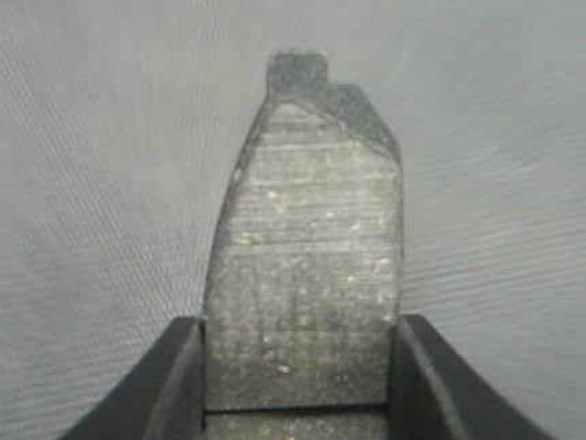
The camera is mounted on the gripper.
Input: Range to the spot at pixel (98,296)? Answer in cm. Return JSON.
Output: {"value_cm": 17.9}
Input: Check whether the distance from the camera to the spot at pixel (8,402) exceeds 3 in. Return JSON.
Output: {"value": true}
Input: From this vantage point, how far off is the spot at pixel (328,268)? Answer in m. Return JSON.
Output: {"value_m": 0.112}
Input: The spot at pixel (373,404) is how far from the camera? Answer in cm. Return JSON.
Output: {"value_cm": 11.5}
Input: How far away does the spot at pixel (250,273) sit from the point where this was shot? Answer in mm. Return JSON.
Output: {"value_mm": 112}
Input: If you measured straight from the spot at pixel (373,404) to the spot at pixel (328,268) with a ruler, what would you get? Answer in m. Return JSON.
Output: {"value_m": 0.024}
